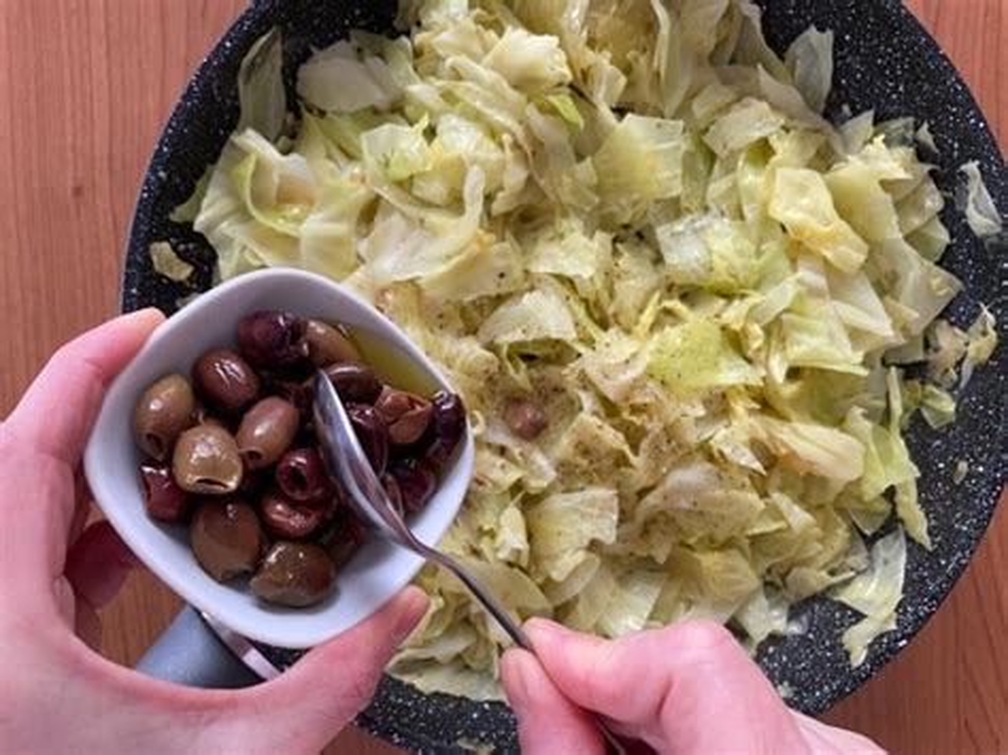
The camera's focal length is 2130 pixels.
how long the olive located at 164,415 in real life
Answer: Best guess, 2.2 cm.
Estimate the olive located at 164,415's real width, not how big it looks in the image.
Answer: Something like 1.4 cm.
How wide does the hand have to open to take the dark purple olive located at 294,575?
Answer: I'd put it at 1.6 cm.
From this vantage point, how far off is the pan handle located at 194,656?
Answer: The depth is 56.8 cm.
